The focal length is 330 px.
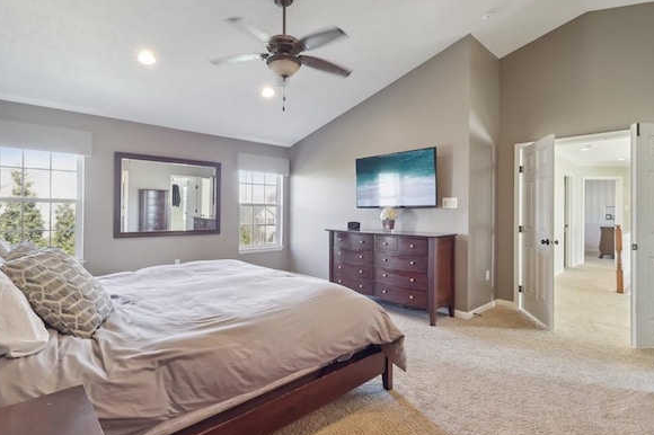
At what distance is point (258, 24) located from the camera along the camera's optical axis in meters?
3.01

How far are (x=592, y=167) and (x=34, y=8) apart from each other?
10.0 m

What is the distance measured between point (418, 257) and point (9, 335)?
3334mm

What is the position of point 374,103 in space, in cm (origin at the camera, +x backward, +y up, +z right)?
(-470, 164, 68)

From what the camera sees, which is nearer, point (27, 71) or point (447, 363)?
point (447, 363)

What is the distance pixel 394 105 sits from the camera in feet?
14.6

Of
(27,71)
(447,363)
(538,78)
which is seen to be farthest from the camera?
(538,78)

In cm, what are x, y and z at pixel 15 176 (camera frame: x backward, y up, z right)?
(-369, 48, -360)

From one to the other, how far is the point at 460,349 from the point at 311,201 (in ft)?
11.2

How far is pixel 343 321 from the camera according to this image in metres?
1.93

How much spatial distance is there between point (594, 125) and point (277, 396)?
13.8 feet

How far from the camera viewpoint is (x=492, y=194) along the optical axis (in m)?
4.27

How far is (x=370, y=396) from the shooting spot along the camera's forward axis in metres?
2.18

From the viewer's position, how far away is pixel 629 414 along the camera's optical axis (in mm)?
2037

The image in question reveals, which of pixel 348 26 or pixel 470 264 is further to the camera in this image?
pixel 470 264

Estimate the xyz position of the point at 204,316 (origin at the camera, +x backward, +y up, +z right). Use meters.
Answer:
(-1.68, -0.50, -0.63)

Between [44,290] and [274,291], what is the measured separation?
1148 millimetres

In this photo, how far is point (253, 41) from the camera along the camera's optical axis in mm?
3146

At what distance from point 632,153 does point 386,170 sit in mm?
2404

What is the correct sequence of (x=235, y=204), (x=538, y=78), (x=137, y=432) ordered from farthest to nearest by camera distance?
1. (x=235, y=204)
2. (x=538, y=78)
3. (x=137, y=432)

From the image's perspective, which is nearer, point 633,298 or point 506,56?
point 633,298

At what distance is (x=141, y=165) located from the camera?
4.49 m

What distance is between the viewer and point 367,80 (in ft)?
14.1
